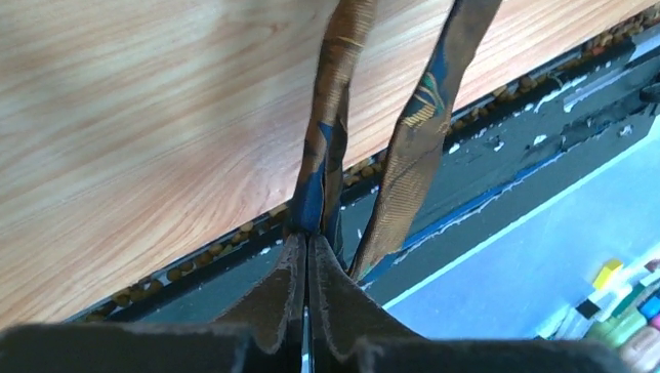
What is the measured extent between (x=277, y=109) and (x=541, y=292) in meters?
0.49

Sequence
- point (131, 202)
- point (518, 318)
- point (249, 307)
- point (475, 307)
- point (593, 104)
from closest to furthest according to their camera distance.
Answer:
point (249, 307) → point (131, 202) → point (593, 104) → point (475, 307) → point (518, 318)

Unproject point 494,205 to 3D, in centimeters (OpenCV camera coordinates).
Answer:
(11.6, 1.4, 31.9)

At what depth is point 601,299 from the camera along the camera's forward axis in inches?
29.91

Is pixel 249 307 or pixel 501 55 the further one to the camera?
pixel 501 55

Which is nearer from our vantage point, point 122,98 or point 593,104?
point 122,98

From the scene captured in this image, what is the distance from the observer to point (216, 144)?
0.16m

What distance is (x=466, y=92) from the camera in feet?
0.75

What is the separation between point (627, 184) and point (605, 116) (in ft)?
0.56

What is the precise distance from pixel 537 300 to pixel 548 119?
33.6cm

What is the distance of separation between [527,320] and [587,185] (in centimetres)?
25.7

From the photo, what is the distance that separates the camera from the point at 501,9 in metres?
0.20

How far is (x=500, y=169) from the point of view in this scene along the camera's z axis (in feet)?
0.97

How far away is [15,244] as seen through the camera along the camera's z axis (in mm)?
144

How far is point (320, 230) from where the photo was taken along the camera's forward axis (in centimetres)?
14.0

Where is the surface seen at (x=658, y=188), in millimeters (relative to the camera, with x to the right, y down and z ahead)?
(385, 2, 531)

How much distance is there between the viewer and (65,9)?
0.369ft

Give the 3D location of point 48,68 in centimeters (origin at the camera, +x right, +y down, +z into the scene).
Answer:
(-7.8, -3.3, 11.8)

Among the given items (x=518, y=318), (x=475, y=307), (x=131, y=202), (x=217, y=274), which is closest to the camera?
(x=131, y=202)

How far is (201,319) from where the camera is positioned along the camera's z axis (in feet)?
0.72

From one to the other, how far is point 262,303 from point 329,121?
68 millimetres

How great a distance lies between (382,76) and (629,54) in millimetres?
211
